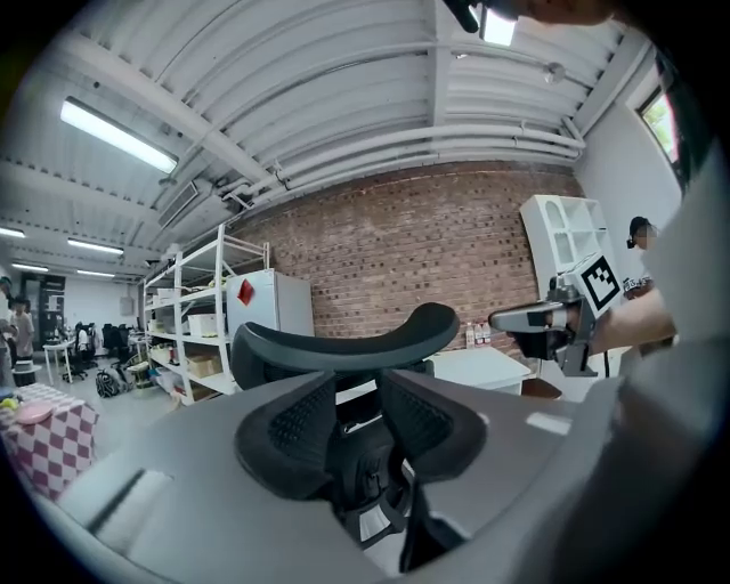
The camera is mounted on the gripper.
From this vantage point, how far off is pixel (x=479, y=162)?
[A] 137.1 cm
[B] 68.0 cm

A

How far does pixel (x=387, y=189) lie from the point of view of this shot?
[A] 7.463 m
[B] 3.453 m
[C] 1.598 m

C

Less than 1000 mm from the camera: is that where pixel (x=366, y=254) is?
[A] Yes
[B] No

B

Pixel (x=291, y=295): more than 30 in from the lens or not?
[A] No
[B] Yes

B

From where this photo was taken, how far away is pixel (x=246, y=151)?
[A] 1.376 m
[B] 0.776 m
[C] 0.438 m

A

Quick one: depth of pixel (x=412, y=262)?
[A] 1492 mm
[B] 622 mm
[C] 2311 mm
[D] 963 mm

A

